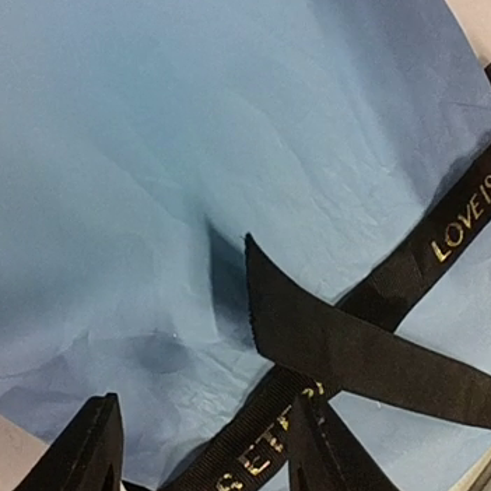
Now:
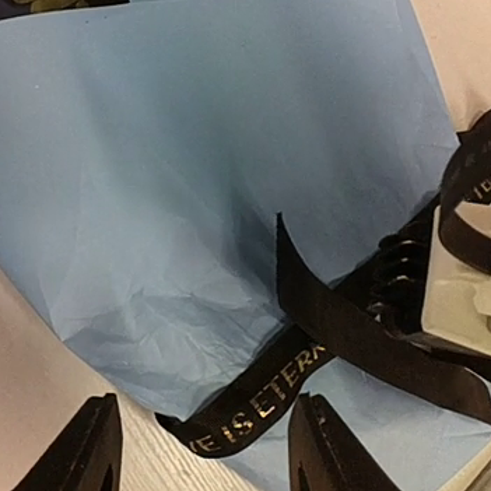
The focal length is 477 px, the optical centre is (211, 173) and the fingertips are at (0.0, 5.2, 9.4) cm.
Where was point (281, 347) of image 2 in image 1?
[278, 385]
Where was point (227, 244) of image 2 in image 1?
[198, 260]
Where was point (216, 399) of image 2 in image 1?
[195, 459]
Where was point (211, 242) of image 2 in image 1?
[177, 260]
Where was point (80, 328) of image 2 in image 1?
[9, 387]
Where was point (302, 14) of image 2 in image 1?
out of view
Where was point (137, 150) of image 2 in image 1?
[68, 139]
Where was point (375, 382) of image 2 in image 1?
[391, 410]
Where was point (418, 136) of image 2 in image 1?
[447, 91]
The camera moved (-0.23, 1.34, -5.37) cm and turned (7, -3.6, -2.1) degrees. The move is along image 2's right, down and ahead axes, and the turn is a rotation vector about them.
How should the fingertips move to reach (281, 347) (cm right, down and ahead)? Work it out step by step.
Match in image 1: (278, 385)
Lens distortion: large, but it has little effect on this depth
With the camera's turn undone = (278, 385) rotated by (-7, 3.6, 2.1) degrees = (305, 465)
Disparity in y = 465 - 347 = 118 px
Pixels from centre = 465 - 173 = 292 px
Depth = (focal length * move down - pixels from centre * move ahead) / disparity = (477 * 1.34 - 292 * (-5.37)) / 118 = (639.18 - (-1568.04)) / 118 = 2207.22 / 118 = 18.7 cm
Right of the camera ≈ 2.9 cm
Down from the camera ≈ 7.2 cm
From the fingertips = (right, down, depth) - fingertips = (2.9, 7.2, 18.7) - (0.0, 5.2, 9.4) = (2.9, 2.0, 9.3) cm
Between the fingers? no
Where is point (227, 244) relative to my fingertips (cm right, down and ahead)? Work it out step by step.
Match in image 1: (198, 260)
Lens distortion: small
With the camera's turn undone = (198, 260) rotated by (-7, 3.6, 2.1) degrees = (224, 322)
Disparity in y = 322 - 244 = 78 px
Pixels from centre = 322 - 173 = 149 px
Depth = (focal length * move down - pixels from centre * move ahead) / disparity = (477 * 1.34 - 149 * (-5.37)) / 78 = (639.18 - (-800.13)) / 78 = 1439.31 / 78 = 18.5 cm
Right of the camera = (x - centre x) * depth / focal length = (227 - 211) * 18.5 / 477 = 0.6 cm
Down from the camera = (y - centre y) * depth / focal length = (244 - 173) * 18.5 / 477 = 2.8 cm
From the fingertips = (right, down, depth) - fingertips = (0.6, 2.8, 18.5) - (0.0, 5.2, 9.4) = (0.6, -2.4, 9.1) cm
Between the fingers? no
